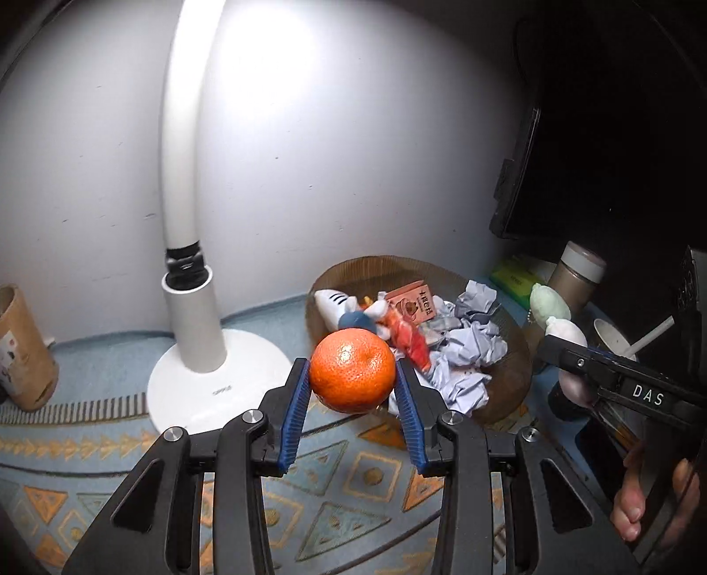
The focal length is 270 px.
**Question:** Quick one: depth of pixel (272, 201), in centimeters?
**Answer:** 26.6 centimeters.

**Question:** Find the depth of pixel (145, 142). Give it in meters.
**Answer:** 0.162 meters.

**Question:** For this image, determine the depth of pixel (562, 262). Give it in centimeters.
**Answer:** 28.2 centimeters.

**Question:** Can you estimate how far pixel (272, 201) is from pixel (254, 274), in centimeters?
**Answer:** 9.0 centimeters.

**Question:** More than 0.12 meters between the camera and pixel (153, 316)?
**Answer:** Yes.

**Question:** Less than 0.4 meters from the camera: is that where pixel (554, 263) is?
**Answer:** No.

